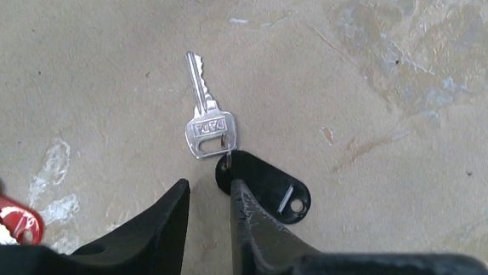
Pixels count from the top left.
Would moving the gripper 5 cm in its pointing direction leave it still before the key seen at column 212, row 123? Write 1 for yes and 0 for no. 0
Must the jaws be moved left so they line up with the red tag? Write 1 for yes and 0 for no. 1
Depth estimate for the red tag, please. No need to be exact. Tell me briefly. Measured from the camera, the red tag is 15 cm away.
